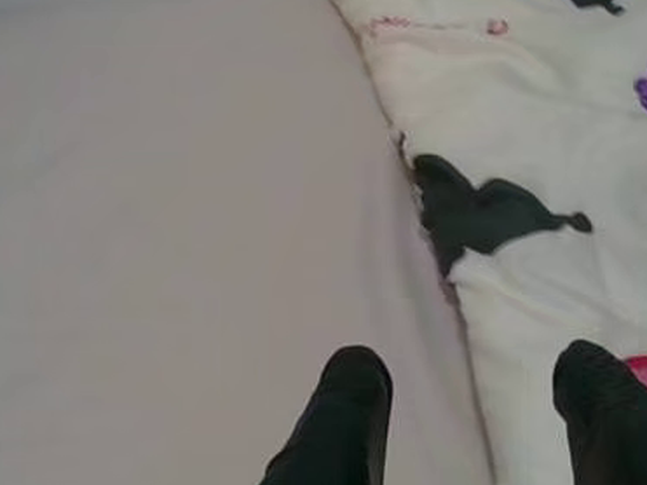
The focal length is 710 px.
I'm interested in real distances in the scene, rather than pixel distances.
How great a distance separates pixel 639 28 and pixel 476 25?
0.495 ft

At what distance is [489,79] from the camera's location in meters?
0.60

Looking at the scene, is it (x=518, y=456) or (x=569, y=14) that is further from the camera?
(x=569, y=14)

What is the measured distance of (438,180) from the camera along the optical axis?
53.8 centimetres

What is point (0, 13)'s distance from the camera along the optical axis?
0.93 m

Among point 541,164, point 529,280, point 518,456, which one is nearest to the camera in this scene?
point 518,456

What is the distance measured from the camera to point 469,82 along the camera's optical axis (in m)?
0.60

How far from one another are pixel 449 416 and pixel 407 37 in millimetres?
376

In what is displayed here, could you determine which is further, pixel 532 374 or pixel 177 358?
pixel 177 358

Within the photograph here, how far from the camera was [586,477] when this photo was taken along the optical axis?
3.23 inches

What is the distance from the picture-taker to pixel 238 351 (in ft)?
1.71

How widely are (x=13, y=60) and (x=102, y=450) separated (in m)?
0.54

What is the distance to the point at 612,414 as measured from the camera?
0.08 meters

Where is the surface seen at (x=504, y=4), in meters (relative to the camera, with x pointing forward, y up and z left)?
(0.680, 0.230, -0.175)

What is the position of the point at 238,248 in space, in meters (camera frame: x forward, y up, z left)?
(0.590, -0.005, 0.067)

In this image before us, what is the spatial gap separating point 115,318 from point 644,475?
52.7 centimetres

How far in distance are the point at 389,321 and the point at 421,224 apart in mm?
98

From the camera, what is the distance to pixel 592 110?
562 millimetres

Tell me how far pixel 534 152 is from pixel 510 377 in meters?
0.20

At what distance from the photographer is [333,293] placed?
541 millimetres

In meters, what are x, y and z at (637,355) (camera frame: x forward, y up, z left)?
(0.401, -0.067, -0.186)

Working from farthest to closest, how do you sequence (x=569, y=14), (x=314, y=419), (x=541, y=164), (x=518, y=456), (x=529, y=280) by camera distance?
(x=569, y=14)
(x=541, y=164)
(x=529, y=280)
(x=518, y=456)
(x=314, y=419)
